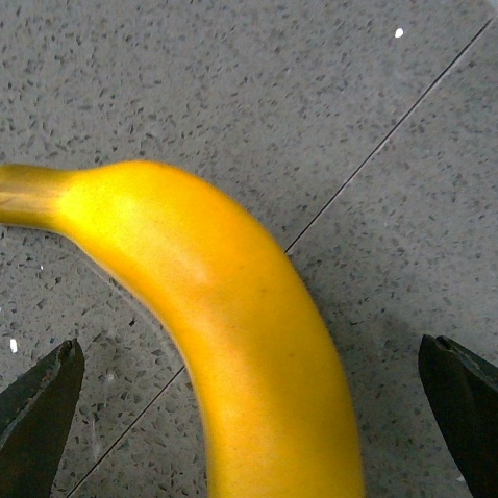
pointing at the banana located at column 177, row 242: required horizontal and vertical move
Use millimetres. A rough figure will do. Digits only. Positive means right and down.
-14, -24
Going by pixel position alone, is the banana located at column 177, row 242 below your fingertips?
no
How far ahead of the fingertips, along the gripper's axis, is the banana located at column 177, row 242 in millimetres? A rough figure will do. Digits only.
10
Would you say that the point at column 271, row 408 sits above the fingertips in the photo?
no
